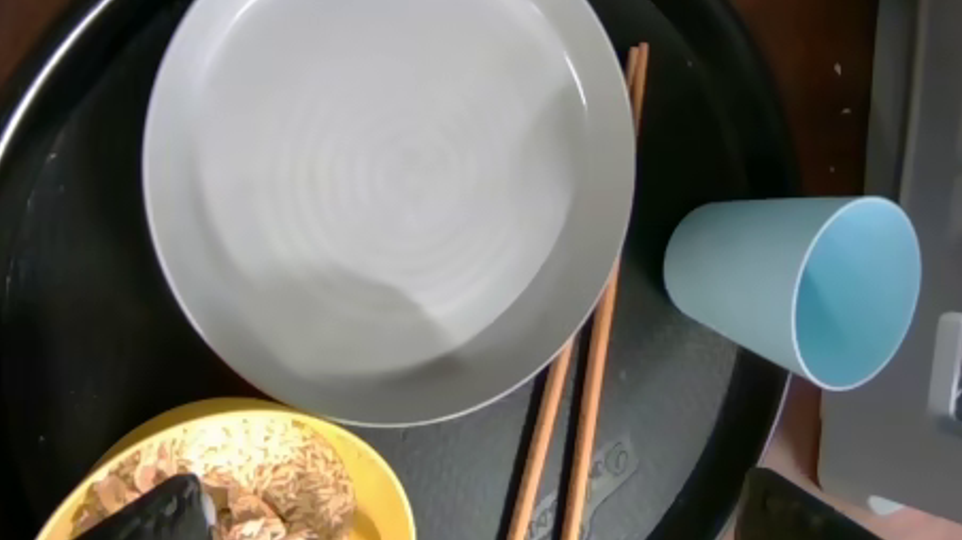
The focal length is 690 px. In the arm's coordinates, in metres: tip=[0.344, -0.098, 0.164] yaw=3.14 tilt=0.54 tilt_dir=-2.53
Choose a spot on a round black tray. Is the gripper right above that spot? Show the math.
Round black tray: pixel (32, 307)
Spot straight below the gripper: (265, 291)
Offset right in the picture ≈ -0.072 m
Offset up in the picture ≈ 0.001 m
Picture right, in the arm's axes = (cos(yaw), sin(yaw)) = (cos(3.14), sin(3.14)) = (-1.000, 0.002)
Picture up, in the arm's axes = (-sin(yaw), cos(yaw)) = (-0.002, -1.000)
Move = offset right * picture right + offset up * picture up = -0.072 * (-1.000, 0.002) + 0.001 * (-0.002, -1.000) = (0.072, -0.001) m
Target = tip + move = (0.344, -0.098) + (0.072, -0.001) = (0.416, -0.099) m
Distance to move = sqrt(0.072^2 + (-0.001)^2) = 0.072 m
Lined up (within 0.02 m)? 0.072 >= 0.02, so no
